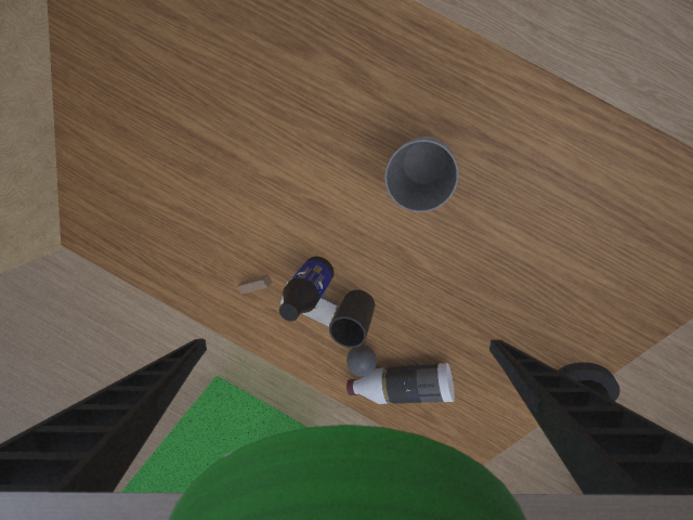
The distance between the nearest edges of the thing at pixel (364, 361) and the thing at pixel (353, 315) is 0.050 m.
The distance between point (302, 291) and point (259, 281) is 0.152 m.
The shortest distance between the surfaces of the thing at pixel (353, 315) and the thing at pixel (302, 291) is 0.036 m.
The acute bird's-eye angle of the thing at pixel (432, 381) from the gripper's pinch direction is 20 degrees.
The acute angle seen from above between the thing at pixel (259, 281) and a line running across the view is 22 degrees.
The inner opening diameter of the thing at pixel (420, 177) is 0.077 m.
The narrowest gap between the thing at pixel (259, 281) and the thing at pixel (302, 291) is 0.075 m.
